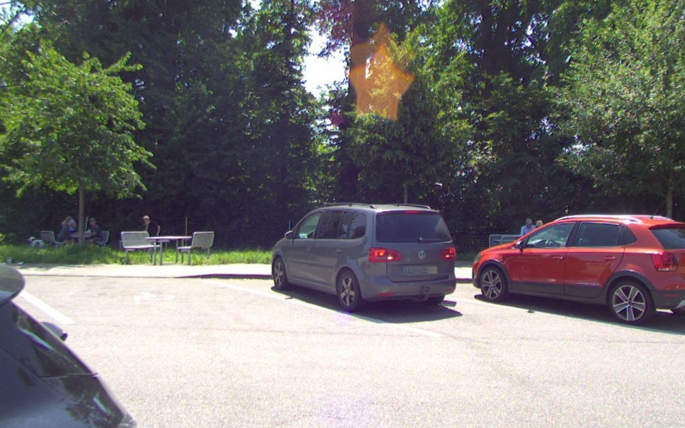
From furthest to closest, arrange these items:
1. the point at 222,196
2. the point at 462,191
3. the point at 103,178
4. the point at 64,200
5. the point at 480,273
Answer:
the point at 64,200
the point at 222,196
the point at 462,191
the point at 103,178
the point at 480,273

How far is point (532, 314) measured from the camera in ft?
28.9

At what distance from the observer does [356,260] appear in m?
9.07

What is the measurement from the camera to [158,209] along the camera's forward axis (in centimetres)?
2868

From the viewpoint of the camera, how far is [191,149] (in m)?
27.7

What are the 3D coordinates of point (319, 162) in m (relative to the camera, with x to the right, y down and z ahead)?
(-1.06, -2.25, 27.01)

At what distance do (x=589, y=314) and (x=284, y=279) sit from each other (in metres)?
5.31

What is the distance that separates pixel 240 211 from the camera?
28.6 m

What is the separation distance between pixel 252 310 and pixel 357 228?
2.03m

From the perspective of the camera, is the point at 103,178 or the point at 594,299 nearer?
the point at 594,299

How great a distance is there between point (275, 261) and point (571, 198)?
50.8ft

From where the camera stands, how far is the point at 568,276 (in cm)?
916

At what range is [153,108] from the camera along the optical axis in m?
31.2

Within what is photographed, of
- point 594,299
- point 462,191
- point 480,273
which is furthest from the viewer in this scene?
point 462,191

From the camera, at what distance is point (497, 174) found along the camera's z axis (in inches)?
981

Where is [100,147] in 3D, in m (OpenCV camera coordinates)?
(-7.18, -1.88, 17.67)

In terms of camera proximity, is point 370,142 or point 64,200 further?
point 64,200

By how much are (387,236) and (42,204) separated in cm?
2545

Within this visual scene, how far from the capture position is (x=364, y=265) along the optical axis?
29.2 ft

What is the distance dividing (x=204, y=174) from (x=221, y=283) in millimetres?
14777

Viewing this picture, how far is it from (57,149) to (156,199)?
13.8 metres

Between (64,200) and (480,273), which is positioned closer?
(480,273)

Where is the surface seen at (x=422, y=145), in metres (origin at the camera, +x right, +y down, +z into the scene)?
(2.38, -1.98, 18.07)
